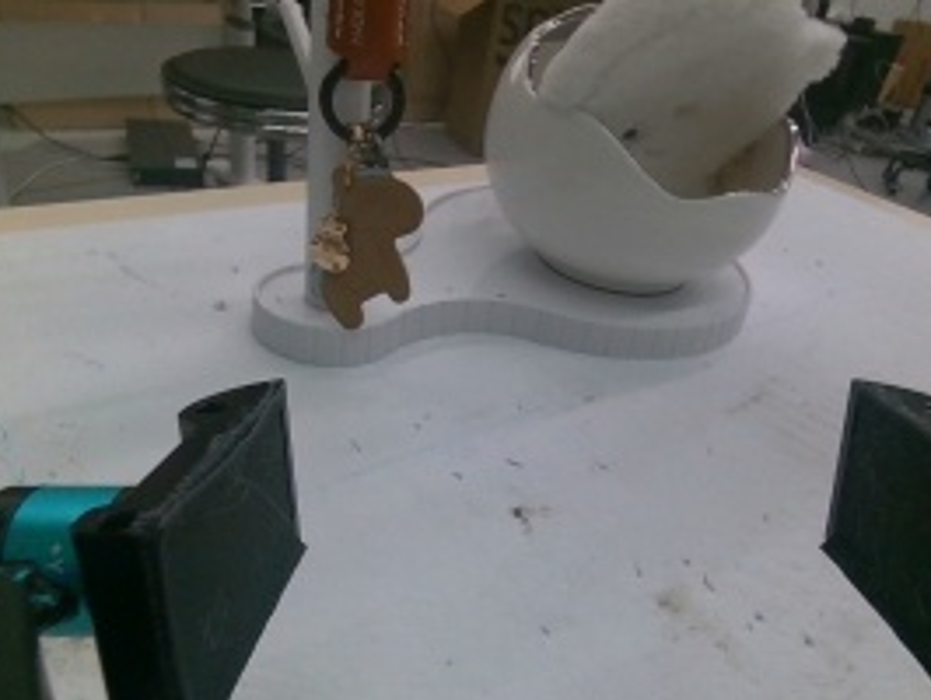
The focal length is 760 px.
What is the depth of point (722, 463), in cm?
27.6
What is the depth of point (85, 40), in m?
1.589
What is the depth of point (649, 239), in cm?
30.6
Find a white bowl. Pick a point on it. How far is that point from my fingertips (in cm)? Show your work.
Where the fingertips would meet: at (562, 470), depth ≈ 11.4 cm
White bowl: at (628, 236), depth ≈ 30.5 cm
Forward = object depth - fingertip depth = 30.5 - 11.4 = 19.1 cm
Right of the fingertips ≈ 4.3 cm
Down from the fingertips ≈ -8.1 cm
Distance = sqrt(forward^2 + right^2 + down^2) = sqrt(19.1^2 + 4.3^2 + (-8.1)^2) = 21.2 cm
